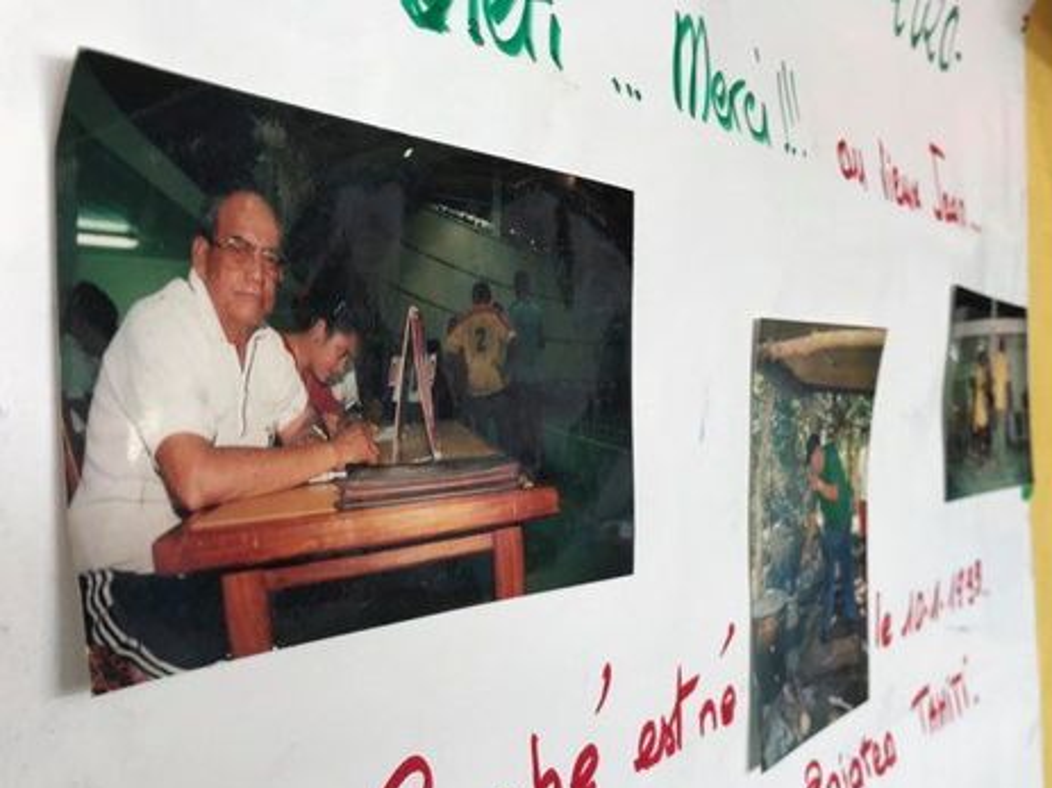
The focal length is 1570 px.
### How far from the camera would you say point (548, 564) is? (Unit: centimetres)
41.1

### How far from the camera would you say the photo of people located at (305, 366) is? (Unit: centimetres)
34.6

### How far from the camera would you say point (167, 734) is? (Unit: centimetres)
32.4

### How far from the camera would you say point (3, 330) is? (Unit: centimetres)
29.9

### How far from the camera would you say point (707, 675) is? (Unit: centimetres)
48.5

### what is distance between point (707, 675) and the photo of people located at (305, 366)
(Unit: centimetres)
18.8

